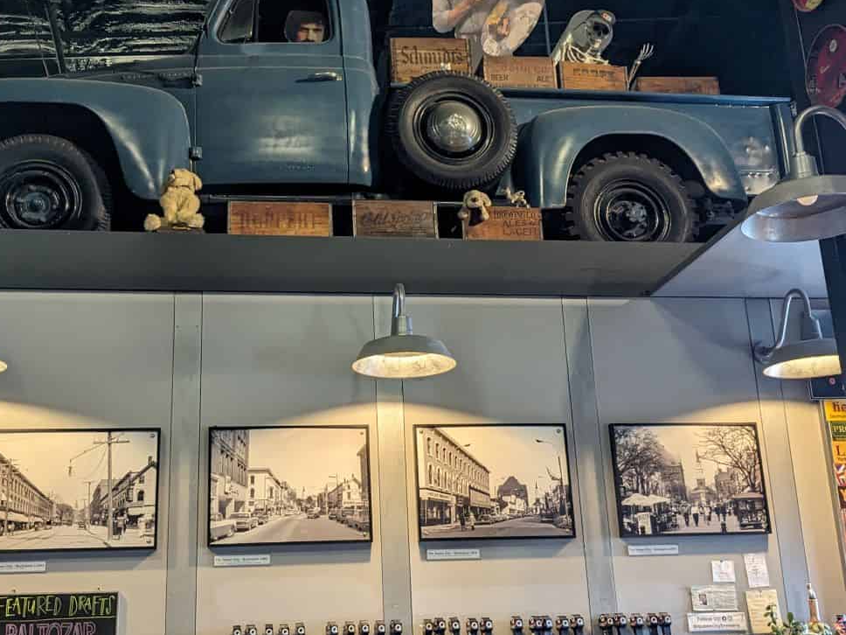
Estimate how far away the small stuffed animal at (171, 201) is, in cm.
502.0
